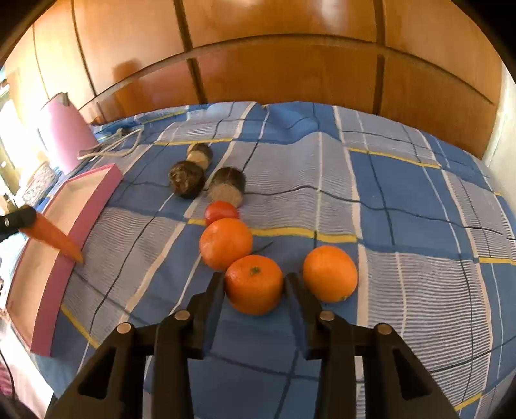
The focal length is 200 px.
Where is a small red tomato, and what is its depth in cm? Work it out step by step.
Pixel: (219, 210)
Edge pixels: (204, 215), (235, 207)
Apparent size = √((235 − 204)² + (215 − 207)²) = 32 px
Physical size ≈ 2.8 cm
Depth = focal length × physical size ÷ apparent size = 200 × 2.8 ÷ 32 = 17.5 cm
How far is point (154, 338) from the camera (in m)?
0.063
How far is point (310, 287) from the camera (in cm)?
12.2
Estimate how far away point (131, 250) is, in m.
0.177
